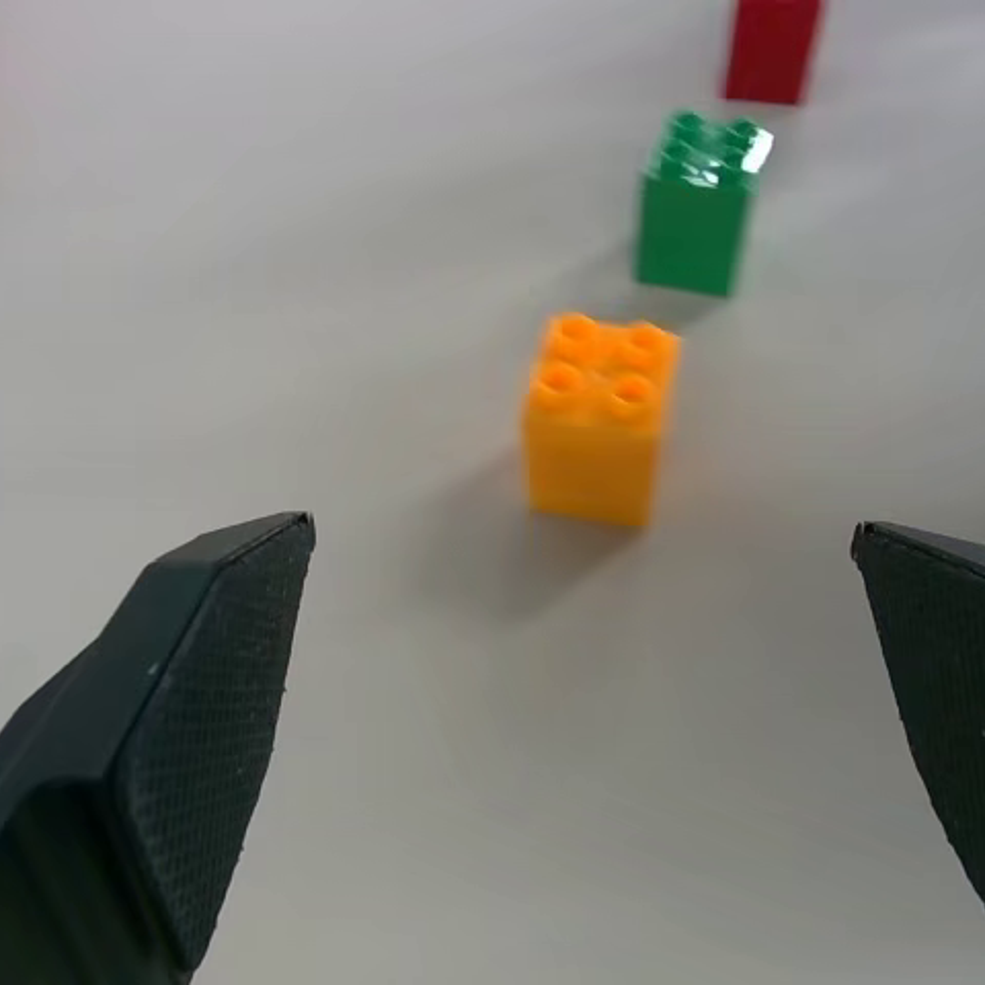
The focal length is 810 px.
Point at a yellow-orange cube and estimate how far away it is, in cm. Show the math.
Pixel: (600, 395)
Endpoints: (575, 515), (612, 325)
Apparent span = √((612 − 575)² + (515 − 325)²) = 194 px
True span ≈ 4.8 cm
Distance from the camera = focal length × true span / apparent span = 810 × 4.8 / 194 = 20.0 cm
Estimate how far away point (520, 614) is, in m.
0.189
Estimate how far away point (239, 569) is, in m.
0.077
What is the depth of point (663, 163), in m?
0.239
